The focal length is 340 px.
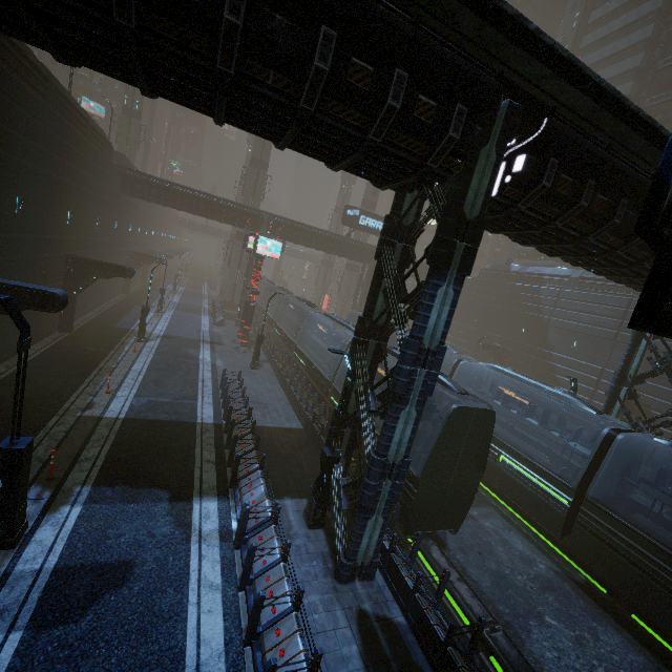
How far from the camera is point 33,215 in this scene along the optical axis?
16.3 metres

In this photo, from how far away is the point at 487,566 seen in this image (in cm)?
1228

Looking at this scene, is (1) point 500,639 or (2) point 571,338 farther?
(2) point 571,338

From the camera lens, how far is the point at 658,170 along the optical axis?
8.88 feet

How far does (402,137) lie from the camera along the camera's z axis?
6277 mm

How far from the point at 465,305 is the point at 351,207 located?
20.0 m

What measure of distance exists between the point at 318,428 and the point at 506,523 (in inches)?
374

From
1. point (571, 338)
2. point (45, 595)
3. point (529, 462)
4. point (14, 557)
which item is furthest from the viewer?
point (571, 338)

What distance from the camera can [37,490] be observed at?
363 inches

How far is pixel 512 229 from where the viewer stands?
939 cm

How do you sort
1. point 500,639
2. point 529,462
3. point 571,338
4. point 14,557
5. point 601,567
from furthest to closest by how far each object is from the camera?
point 571,338 → point 529,462 → point 601,567 → point 500,639 → point 14,557

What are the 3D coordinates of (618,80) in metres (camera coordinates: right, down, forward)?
(33.98, -30.70, 40.34)

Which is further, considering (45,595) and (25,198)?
(25,198)

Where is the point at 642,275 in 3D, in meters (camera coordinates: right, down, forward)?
(10.16, -2.00, 11.16)

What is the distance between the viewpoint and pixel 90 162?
21.7 meters

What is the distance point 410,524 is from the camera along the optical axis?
36.6 feet

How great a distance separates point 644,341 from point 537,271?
22.6 m

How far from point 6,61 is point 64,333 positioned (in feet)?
46.1

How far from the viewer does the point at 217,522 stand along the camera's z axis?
32.0 ft

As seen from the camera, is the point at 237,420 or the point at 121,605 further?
the point at 237,420

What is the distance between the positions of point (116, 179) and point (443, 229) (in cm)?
3121

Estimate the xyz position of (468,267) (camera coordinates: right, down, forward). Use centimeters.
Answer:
(301, -156, 762)

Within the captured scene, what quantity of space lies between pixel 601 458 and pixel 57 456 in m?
19.0
